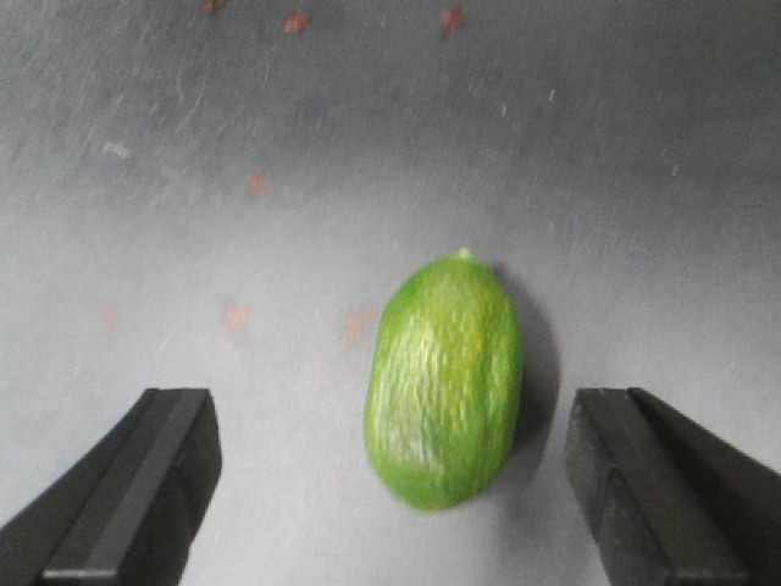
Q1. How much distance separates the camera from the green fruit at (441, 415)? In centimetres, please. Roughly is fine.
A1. Maybe 18 centimetres.

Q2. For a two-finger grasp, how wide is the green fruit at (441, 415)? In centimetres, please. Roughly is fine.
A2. It's about 5 centimetres across.

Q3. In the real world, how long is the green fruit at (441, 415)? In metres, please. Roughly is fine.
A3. Looks like 0.09 metres.

